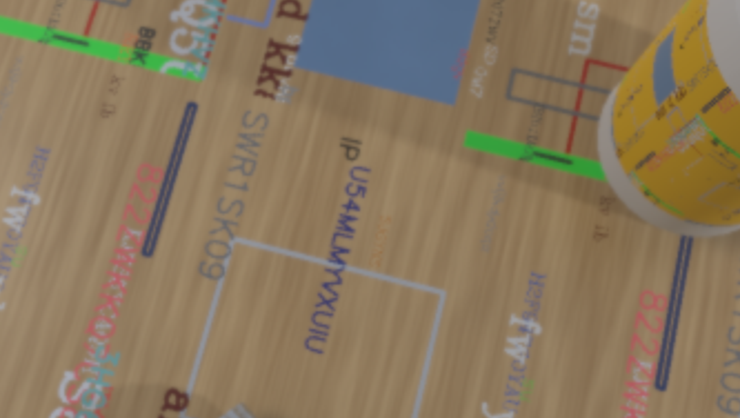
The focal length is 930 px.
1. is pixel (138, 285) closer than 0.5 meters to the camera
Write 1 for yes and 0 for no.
1
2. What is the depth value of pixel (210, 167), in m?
~0.301 meters.
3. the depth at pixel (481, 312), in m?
~0.294 meters.
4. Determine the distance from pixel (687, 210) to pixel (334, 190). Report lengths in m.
~0.107 meters.
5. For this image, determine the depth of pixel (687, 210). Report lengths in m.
~0.279 meters.
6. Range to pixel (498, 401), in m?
~0.288 meters.
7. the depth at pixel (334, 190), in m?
~0.301 meters.
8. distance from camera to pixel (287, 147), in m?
~0.303 meters.
